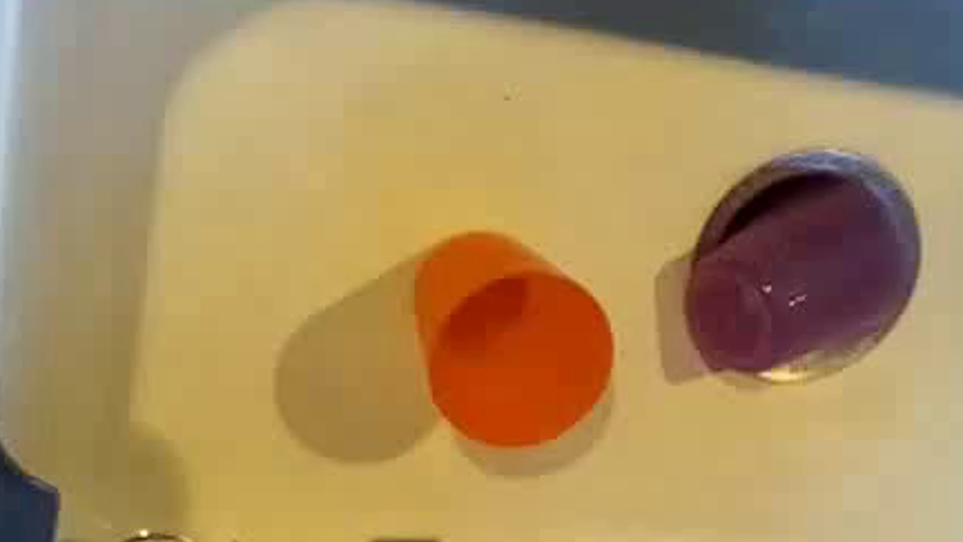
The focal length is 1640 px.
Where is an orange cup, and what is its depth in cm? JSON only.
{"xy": [513, 324], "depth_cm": 65.9}
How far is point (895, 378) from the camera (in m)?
0.71
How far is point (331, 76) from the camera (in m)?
0.62
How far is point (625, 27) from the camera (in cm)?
62.6
